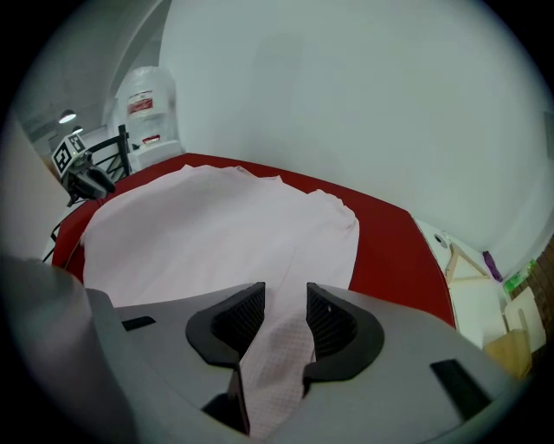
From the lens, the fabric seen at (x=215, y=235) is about 18.6 cm away.
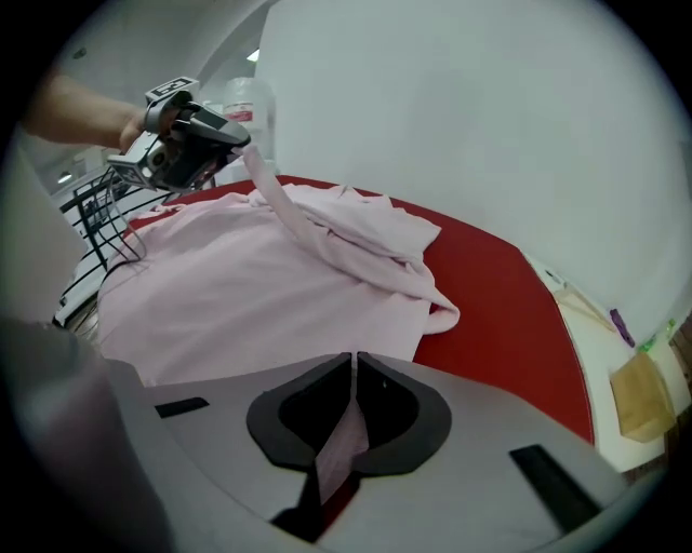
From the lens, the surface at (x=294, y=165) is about 75.5 cm away.
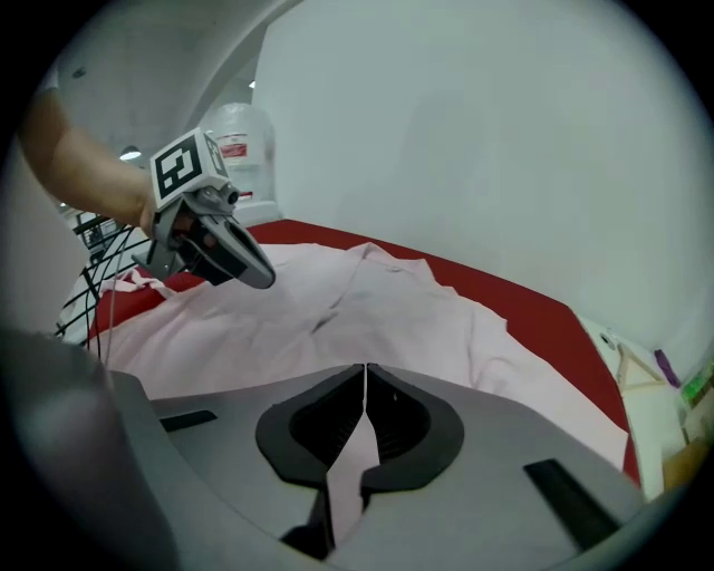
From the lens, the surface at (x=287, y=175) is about 66.4 cm away.
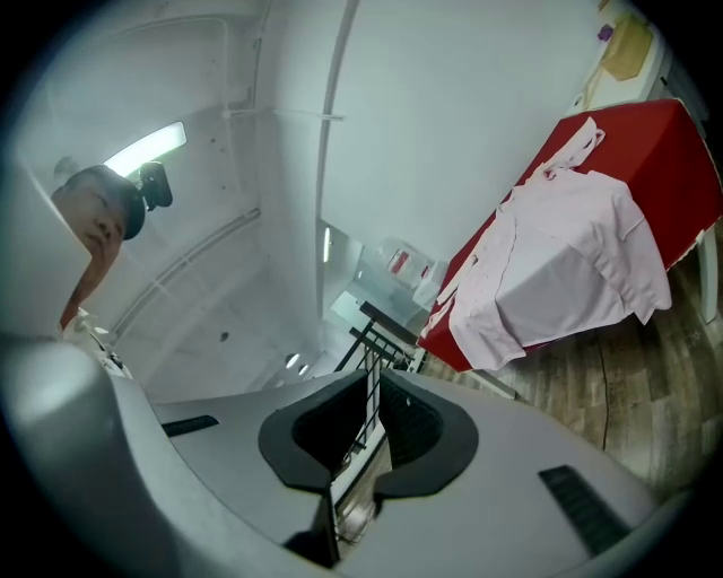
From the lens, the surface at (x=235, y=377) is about 386.6 cm away.
